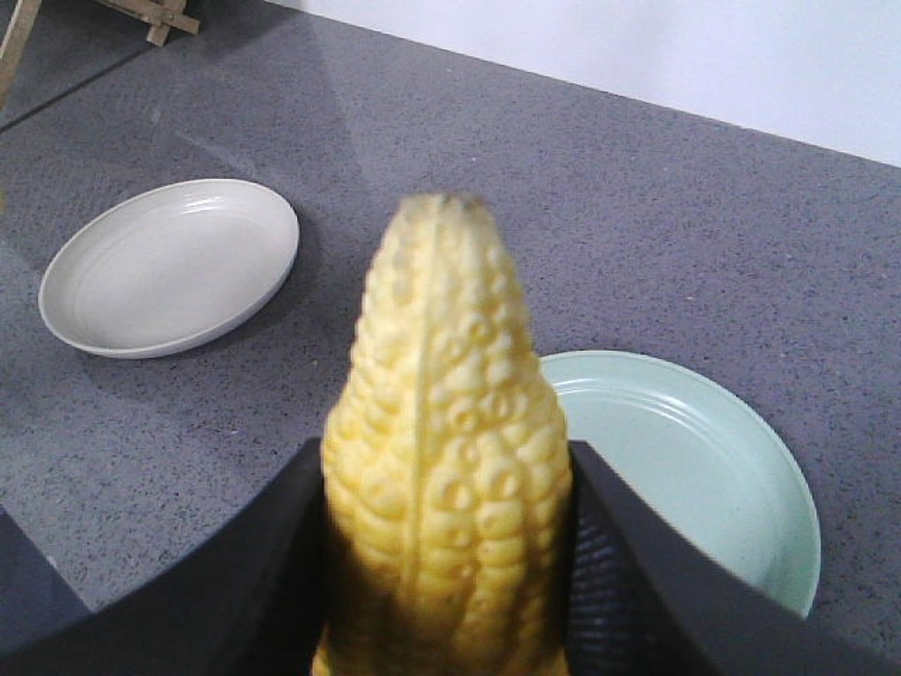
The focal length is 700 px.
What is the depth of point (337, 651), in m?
0.099
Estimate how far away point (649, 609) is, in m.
0.072
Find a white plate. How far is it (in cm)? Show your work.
Pixel: (166, 271)
Edge pixels: (40, 312), (297, 227)
Size in the image = √((297 − 40)² + (312 − 227)²) = 271 px
Actual size ≈ 20.8 cm
Distance = focal length × actual size ÷ size in the image = 700 × 20.8 ÷ 271 = 53.7 cm
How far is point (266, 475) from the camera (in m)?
0.453
